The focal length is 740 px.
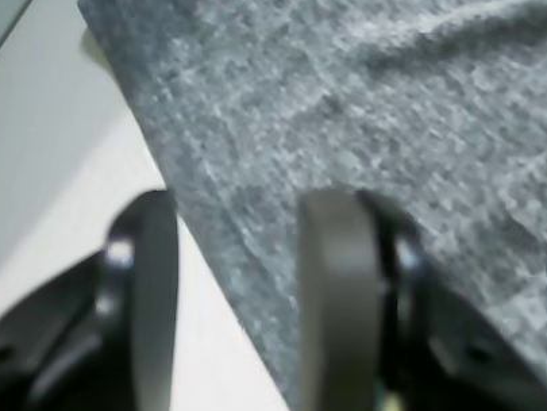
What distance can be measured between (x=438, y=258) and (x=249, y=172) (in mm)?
89

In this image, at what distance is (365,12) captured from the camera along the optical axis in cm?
25.2

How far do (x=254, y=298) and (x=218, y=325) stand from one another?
1.8 centimetres

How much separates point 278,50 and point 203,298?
9.4 cm

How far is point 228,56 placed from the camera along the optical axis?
0.30m

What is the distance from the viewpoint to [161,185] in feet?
0.99

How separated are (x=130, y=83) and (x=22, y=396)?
0.28 meters

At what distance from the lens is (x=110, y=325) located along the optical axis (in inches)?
3.48

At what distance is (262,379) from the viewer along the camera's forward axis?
0.724ft

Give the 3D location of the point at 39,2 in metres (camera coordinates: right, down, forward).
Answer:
(-0.143, -0.123, 0.463)

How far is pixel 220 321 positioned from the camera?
0.798 feet

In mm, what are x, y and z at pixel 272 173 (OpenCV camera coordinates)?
(-1, -10, 253)

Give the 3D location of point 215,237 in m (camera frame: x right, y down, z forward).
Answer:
(-0.021, 0.012, 0.261)

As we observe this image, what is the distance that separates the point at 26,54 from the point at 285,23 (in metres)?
0.23

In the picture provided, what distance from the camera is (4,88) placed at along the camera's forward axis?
1.493ft

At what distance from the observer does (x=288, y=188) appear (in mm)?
244

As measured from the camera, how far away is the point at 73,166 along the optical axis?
0.36 m
